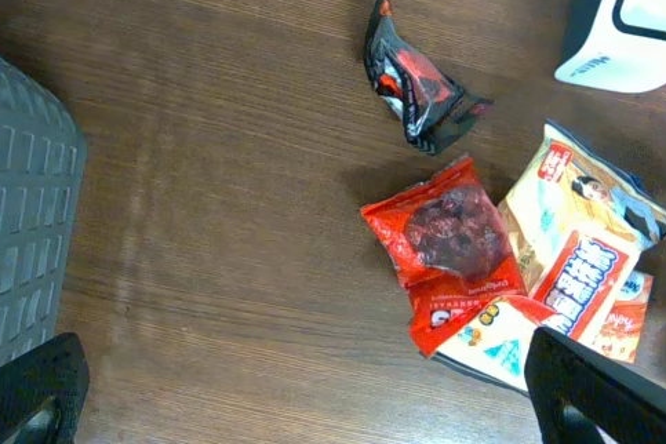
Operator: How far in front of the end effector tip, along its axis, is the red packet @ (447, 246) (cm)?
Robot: 23.6
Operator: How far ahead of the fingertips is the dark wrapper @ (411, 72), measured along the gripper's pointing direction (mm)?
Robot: 301
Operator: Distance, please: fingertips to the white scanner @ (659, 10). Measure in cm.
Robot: 39.6
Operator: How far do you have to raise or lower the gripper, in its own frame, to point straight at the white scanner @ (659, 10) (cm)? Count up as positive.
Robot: 5.2
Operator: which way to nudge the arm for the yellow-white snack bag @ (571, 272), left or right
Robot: right
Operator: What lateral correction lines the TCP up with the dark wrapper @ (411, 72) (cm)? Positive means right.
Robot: 8.3
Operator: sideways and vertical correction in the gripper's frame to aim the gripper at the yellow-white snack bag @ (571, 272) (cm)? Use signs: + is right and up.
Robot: (20.4, -13.3)
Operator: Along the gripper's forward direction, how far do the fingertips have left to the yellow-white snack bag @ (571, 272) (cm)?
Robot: 21.5
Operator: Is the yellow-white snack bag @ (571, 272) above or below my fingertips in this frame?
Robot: above
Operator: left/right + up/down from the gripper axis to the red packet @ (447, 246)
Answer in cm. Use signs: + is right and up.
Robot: (11.1, -12.2)
